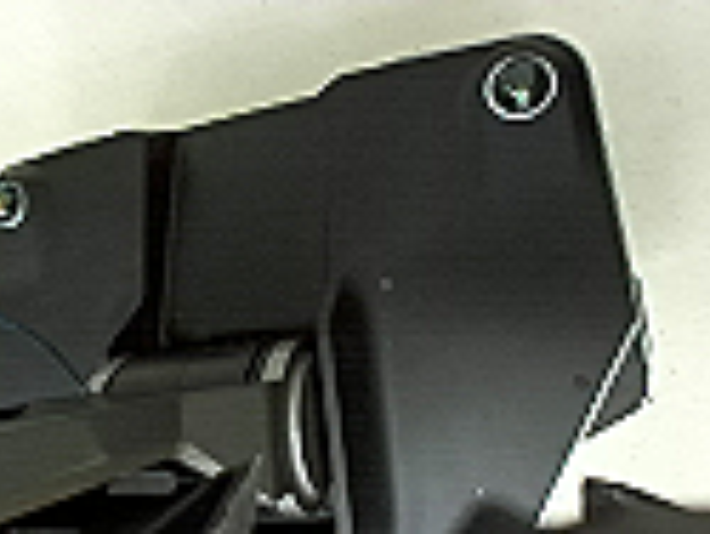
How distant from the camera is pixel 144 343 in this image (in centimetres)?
48.8

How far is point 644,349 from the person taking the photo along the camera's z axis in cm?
38.1

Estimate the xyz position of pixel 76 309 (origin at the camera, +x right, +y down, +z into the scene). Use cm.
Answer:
(-27.9, 4.3, 50.9)

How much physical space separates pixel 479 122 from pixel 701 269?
38.8 cm

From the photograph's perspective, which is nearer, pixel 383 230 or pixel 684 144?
pixel 383 230

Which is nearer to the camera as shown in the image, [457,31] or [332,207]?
[332,207]

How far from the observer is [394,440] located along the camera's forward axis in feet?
1.289

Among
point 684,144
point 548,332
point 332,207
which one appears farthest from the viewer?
point 684,144

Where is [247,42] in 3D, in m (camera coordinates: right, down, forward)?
(-0.169, -0.351, 0.798)

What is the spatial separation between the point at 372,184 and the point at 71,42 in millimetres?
755

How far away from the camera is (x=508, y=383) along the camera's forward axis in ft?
1.267

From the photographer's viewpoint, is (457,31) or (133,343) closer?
(133,343)

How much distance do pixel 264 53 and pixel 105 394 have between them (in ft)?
1.977

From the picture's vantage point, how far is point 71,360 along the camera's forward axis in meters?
0.500

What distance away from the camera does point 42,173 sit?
1.814 ft

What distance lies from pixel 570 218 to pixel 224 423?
289 mm

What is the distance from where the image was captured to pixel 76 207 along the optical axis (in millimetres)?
532

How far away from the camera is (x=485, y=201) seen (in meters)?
0.409

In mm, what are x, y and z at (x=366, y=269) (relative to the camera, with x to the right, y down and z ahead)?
(9, 2, 420)

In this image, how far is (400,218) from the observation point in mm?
421

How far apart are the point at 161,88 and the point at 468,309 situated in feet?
2.210

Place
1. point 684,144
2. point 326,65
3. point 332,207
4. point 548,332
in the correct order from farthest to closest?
1. point 326,65
2. point 684,144
3. point 332,207
4. point 548,332

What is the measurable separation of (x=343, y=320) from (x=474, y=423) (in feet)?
0.414
